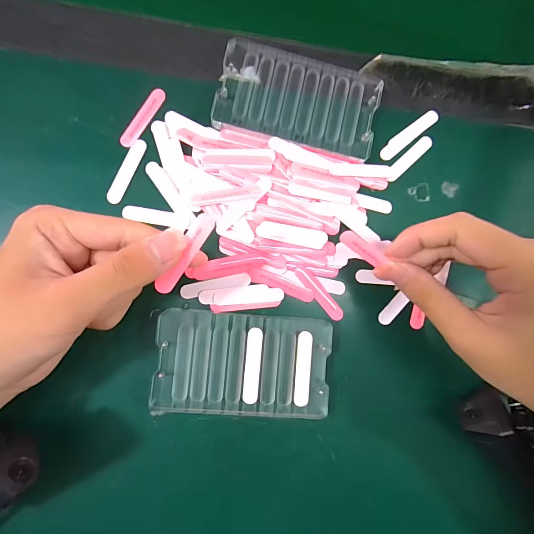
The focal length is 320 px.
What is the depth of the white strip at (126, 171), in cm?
23.7
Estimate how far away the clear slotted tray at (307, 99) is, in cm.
25.1
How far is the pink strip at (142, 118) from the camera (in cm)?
24.1
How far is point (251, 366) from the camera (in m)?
0.221
